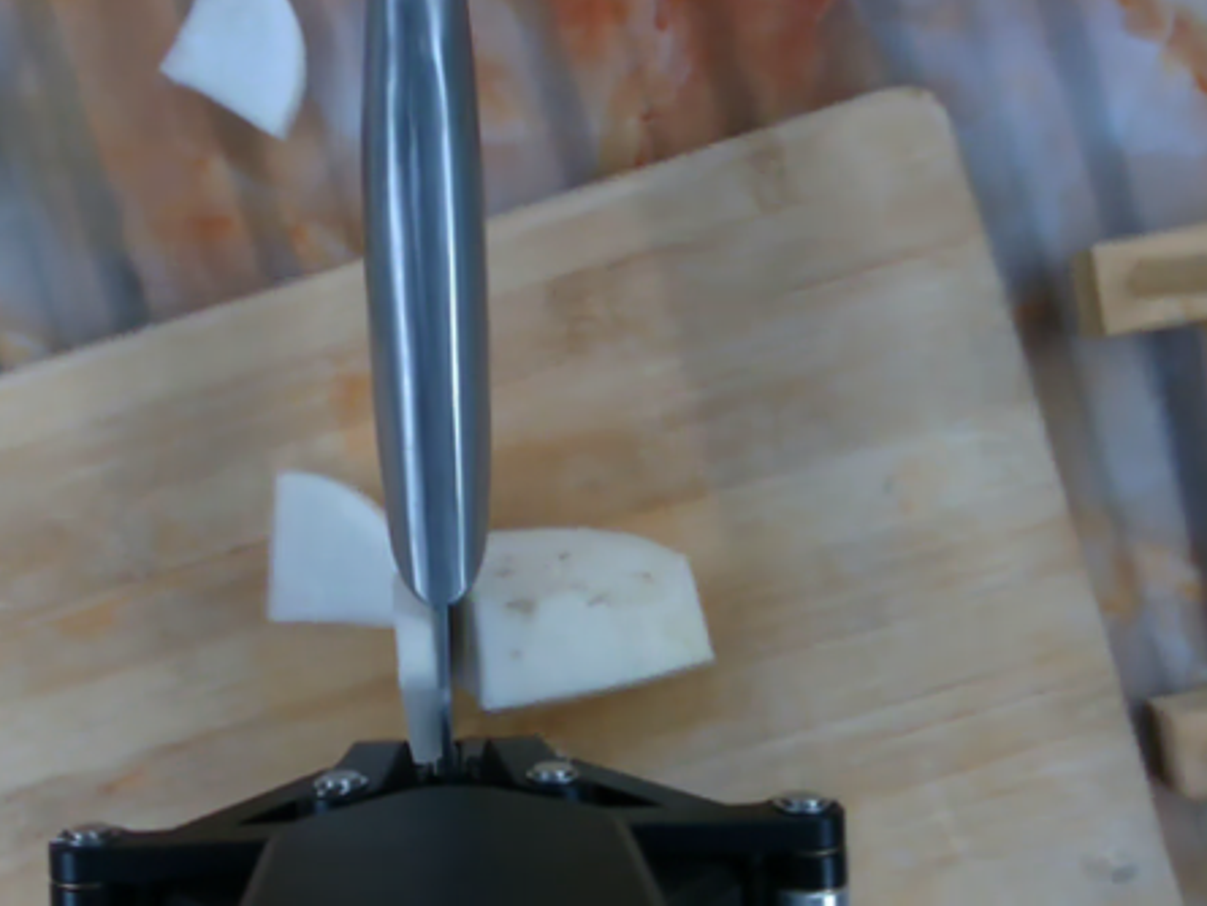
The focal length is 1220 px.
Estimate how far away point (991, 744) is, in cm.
28.9
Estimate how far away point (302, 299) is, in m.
0.29
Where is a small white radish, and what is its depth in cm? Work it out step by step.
Location: (240, 61)
Edge pixels: (190, 8), (304, 65)
Span in the image = sqrt((304 - 190)**2 + (65 - 8)**2) = 127 px
True span ~ 3.2 cm
Distance = focal length * true span / span in the image = 1220 * 3.2 / 127 = 30.7 cm
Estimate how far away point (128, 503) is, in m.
0.30
